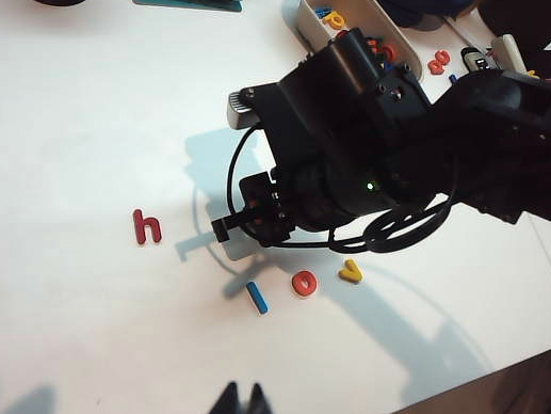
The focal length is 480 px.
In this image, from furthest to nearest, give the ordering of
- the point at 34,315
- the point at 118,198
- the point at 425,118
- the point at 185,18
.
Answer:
the point at 185,18
the point at 118,198
the point at 34,315
the point at 425,118

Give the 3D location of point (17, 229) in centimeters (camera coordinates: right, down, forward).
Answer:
(-20.9, 1.9, 40.1)

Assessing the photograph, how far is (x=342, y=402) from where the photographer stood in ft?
1.462

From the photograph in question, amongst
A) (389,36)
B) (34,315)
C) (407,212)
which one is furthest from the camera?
(389,36)

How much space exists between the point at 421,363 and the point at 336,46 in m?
0.356

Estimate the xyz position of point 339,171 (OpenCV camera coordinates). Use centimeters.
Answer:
(4.1, -2.3, 30.6)

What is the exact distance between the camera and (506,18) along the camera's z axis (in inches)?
31.13

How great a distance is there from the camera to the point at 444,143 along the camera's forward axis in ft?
0.797

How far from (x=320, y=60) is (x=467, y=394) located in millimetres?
1380

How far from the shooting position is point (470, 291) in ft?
1.833

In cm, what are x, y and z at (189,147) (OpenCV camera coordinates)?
(-8.7, -6.0, 49.1)

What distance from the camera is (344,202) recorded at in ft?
1.064

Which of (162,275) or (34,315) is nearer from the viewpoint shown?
(34,315)

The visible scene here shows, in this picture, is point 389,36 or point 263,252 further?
point 389,36

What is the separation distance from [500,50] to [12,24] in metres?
0.616

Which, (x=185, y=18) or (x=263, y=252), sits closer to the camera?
(x=263, y=252)

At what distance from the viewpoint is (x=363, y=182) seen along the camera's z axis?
0.299 metres

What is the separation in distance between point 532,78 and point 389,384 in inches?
12.84

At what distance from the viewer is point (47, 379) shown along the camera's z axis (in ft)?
1.205

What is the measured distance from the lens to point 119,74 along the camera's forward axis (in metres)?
0.494

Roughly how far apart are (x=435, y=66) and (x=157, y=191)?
0.458 m

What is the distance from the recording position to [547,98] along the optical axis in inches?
9.63

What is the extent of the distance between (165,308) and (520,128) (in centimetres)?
31.2
